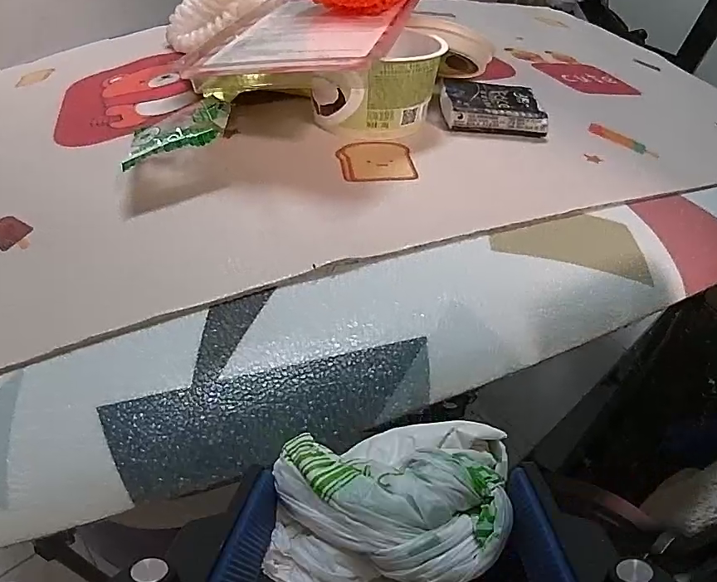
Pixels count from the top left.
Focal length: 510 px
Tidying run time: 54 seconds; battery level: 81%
(1) If I'm looking through this camera, how far away is the table at <309, 353>? Answer in a sentence.
Solution: The depth is 180 mm.
(2) I'm trying to figure out if point <596, 104> or point <552, 340> is closer to the camera. Which? Answer in a sentence.
Solution: Pretty sure it's point <552, 340>.
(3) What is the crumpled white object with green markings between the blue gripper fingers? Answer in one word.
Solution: Bag
(4) What's the z-distance of the green wrapper at <173, 138> from the camera? Answer in a sentence.
Solution: The camera is 238 mm from the green wrapper at <173, 138>.
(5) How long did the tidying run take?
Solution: 54 seconds
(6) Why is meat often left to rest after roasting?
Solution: Resting lets the juices settle back through the meat so it stays moist when cut.
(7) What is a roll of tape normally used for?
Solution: It is used to stick things together or seal packages.
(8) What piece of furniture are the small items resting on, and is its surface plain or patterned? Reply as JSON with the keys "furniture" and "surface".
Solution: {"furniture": "table", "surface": "patterned"}
(9) How much distance separates the camera from the crumpled plastic bag at <392, 523>? Tell me briefly.
Solution: 104 mm from the camera.
